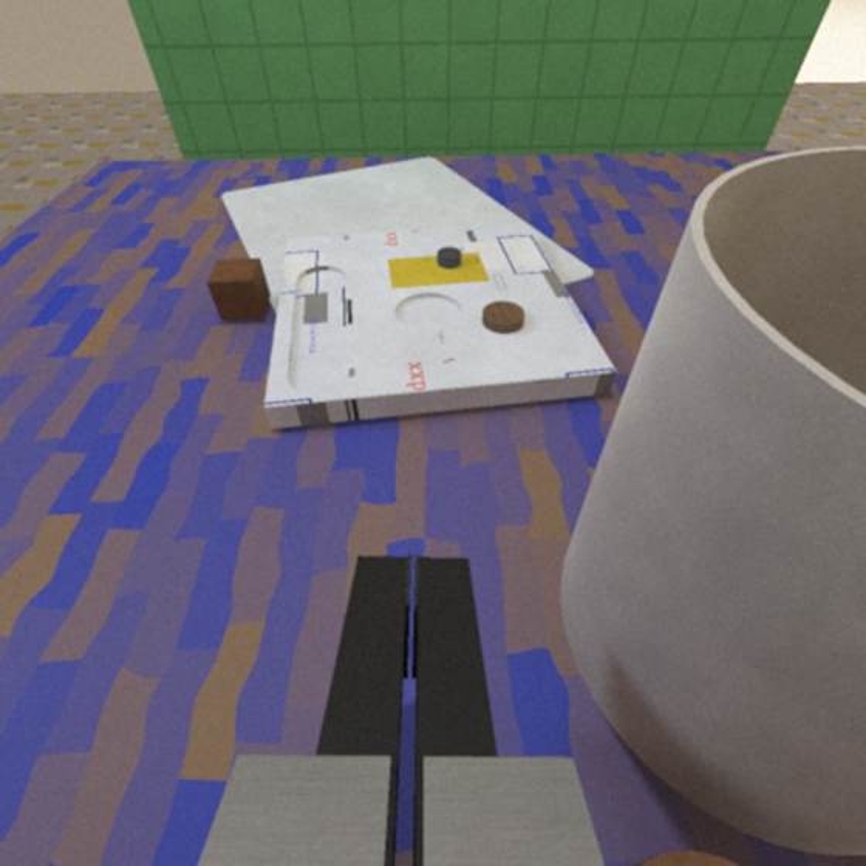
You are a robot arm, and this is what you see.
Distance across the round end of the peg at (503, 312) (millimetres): 24
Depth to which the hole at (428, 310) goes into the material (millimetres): 3
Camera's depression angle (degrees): 47
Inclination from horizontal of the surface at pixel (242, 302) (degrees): 90
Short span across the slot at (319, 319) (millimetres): 31
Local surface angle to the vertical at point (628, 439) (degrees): 0
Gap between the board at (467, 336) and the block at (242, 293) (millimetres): 11
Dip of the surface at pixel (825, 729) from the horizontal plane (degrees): 90
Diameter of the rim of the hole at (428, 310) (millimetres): 39
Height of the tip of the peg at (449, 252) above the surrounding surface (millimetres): 7
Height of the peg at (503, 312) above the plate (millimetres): 6
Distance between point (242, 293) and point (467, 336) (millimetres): 139
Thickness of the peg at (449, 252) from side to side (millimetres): 16
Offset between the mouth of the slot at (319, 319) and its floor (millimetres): 3
